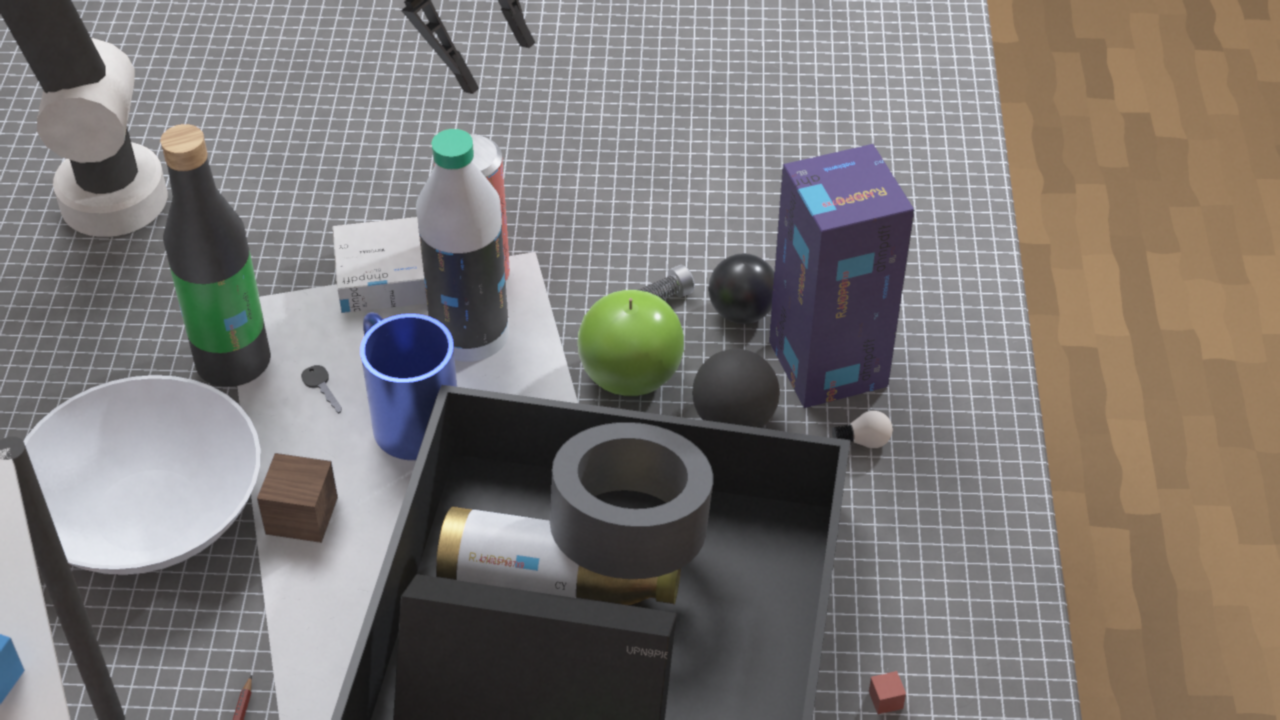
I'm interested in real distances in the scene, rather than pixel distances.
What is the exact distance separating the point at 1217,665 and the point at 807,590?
1.14 meters

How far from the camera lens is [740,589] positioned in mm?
1367

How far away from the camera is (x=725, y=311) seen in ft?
4.99

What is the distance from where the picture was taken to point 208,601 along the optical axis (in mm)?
1365

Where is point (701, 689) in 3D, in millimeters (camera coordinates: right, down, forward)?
(42, 226, 1311)

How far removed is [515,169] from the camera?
65.84 inches

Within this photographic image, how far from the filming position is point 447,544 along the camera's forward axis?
4.344ft

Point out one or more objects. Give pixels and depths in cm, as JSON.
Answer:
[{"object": "box", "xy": [839, 273], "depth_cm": 138.4}, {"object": "bulb", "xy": [866, 430], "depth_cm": 144.3}]

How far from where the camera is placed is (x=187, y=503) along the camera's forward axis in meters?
1.42

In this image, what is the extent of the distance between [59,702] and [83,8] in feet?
3.34

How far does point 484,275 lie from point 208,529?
27.8 centimetres

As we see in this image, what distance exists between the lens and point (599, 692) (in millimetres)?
1233

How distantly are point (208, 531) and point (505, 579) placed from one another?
0.23 meters

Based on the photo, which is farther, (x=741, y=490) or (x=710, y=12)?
(x=710, y=12)

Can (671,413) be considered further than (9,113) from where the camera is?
No

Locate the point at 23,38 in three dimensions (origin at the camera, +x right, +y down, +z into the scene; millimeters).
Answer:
(-476, -248, 1478)

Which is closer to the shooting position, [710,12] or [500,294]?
[500,294]

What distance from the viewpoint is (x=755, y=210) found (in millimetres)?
1638
